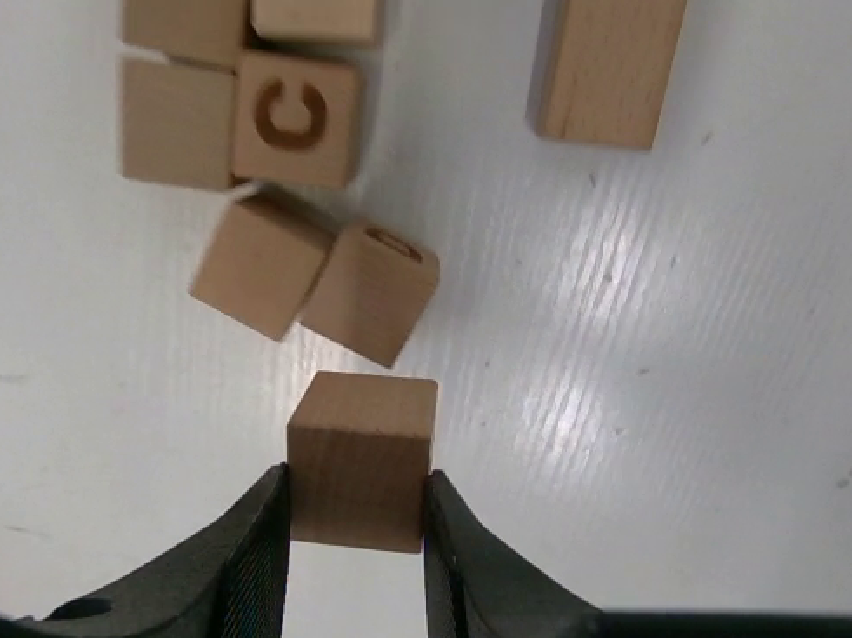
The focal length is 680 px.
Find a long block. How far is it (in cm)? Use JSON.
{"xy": [612, 58], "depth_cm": 17.3}
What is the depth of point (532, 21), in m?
0.184
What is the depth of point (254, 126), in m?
0.172
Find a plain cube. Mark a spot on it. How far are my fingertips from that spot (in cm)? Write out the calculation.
Where the fingertips would meet: pixel (358, 481), depth ≈ 14.9 cm
Plain cube: pixel (362, 454), depth ≈ 13.8 cm
Ahead = object depth - fingertip depth = 13.8 - 14.9 = -1.1 cm
Right of the fingertips ≈ 0.1 cm
Down from the fingertips ≈ -0.7 cm
Total distance = sqrt(ahead^2 + right^2 + down^2) = sqrt((-1.1)^2 + 0.1^2 + (-0.7)^2) = 1.3 cm
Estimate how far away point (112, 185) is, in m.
0.210
